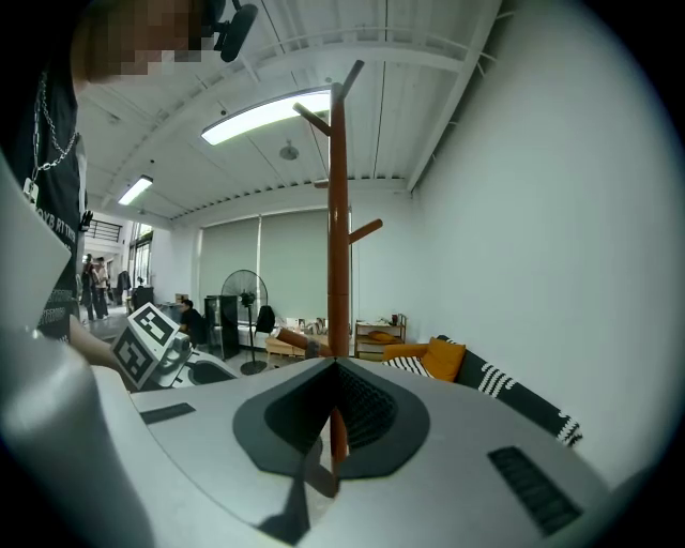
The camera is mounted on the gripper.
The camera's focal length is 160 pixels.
I want to know how far the spot at column 421, row 224 is from the pole at column 338, row 215. Measure in m. Format: JSON -> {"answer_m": 2.41}
What distance is the pole at column 338, row 215 from the camera at? Measure in m. Format: JSON -> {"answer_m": 0.24}
Please tell me the depth of the spot at column 406, row 267 as seen from the camera. Measure in m. Format: JSON -> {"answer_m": 2.31}
What's the distance to the spot at column 421, row 224 from the camera position? Measure in m. Format: JSON -> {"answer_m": 2.22}
Where along the depth axis is the spot at column 385, row 358, counting from the camera? Measure in m. Format: JSON -> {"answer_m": 1.65}
Give me the direct distance from the spot at column 471, row 177 to the spot at column 305, row 295. Measure in m. Format: JSON -> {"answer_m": 2.63}
